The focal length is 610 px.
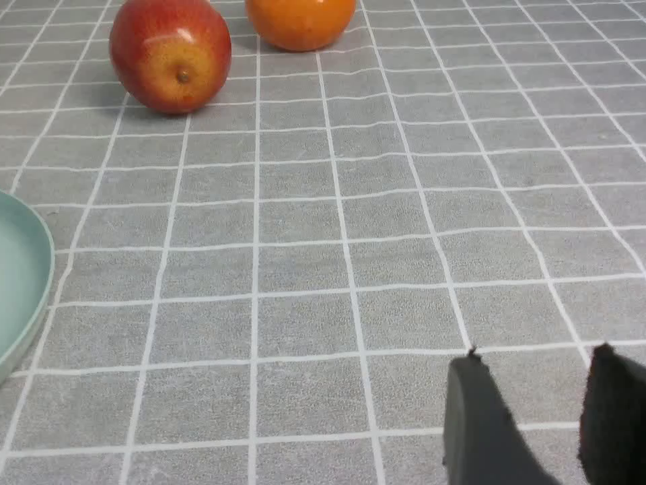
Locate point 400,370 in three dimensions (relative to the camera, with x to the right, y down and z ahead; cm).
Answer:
(3.3, 5.5, 26.4)

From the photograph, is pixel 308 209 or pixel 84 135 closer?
pixel 308 209

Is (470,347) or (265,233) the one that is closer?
(470,347)

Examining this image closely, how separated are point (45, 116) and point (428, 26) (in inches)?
12.80

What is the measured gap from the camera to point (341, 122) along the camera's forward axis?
42.2cm

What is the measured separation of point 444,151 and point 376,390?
0.190 metres

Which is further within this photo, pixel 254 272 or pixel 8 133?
pixel 8 133

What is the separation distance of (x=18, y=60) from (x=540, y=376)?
1.507ft

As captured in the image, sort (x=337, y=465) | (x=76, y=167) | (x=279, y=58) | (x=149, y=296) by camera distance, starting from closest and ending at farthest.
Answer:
(x=337, y=465) → (x=149, y=296) → (x=76, y=167) → (x=279, y=58)

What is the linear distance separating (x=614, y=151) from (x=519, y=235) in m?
0.113

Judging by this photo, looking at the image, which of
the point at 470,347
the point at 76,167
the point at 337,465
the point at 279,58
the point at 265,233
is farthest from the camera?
the point at 279,58

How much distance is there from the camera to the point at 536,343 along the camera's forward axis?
0.907 ft

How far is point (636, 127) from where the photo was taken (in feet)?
1.362

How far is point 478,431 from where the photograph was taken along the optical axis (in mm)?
88

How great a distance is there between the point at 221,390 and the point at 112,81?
305 millimetres

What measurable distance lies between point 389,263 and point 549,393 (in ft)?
0.322

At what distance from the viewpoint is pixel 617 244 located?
1.071ft

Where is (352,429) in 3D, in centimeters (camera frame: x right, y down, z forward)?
(1.2, 7.4, 24.2)

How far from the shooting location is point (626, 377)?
0.099 meters

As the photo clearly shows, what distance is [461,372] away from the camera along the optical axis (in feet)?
0.345

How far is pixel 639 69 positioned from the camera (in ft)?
1.570

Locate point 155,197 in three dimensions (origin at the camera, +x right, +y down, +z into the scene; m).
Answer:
(-0.099, -0.026, 0.357)

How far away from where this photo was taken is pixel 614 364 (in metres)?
0.104
